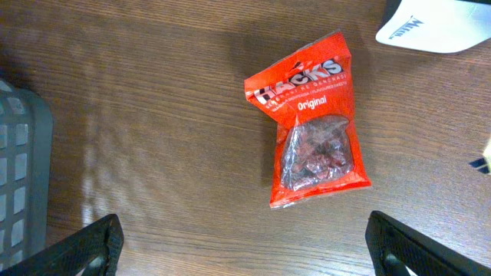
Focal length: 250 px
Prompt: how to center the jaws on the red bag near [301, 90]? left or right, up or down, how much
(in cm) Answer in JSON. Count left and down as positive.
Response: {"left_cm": -5.0, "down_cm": -1.2}

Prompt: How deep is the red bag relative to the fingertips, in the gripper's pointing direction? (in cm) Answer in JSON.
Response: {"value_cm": 14.8}

